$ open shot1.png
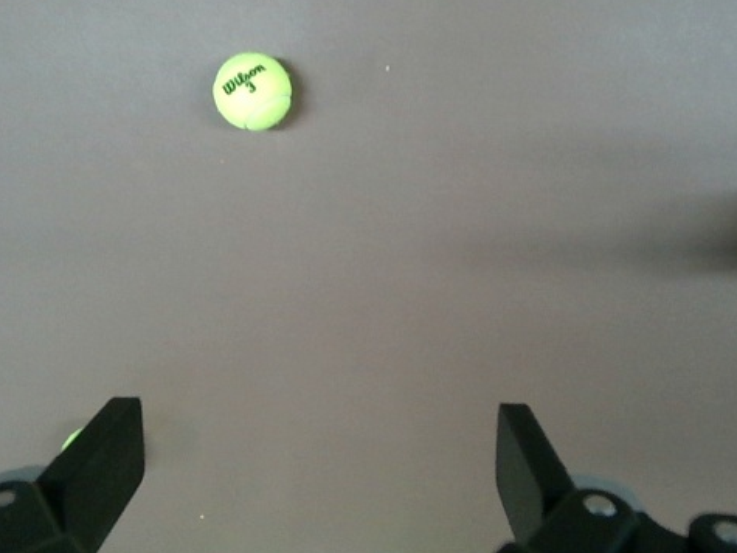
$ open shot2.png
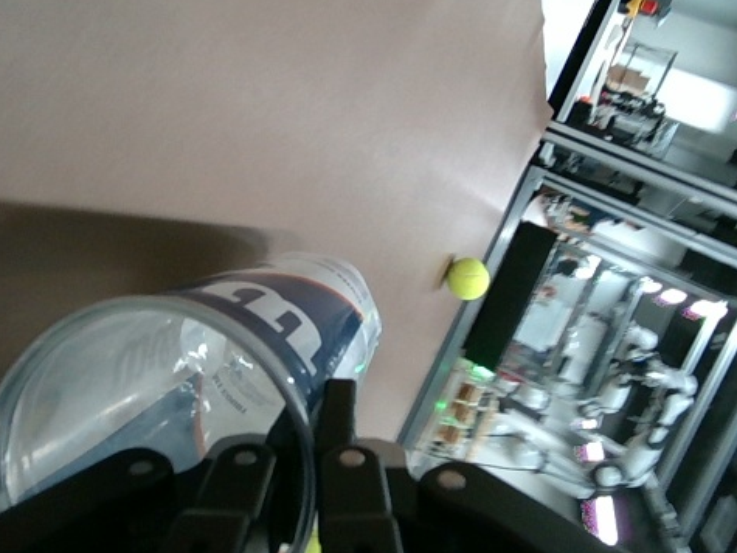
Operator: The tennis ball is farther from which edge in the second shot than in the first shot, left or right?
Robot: Left
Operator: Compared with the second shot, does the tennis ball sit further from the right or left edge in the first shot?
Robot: Right
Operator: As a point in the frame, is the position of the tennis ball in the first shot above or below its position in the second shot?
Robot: Above
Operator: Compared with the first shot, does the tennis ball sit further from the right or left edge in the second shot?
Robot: Left
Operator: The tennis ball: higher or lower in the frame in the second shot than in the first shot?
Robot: Lower
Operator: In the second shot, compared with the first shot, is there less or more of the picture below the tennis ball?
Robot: Less
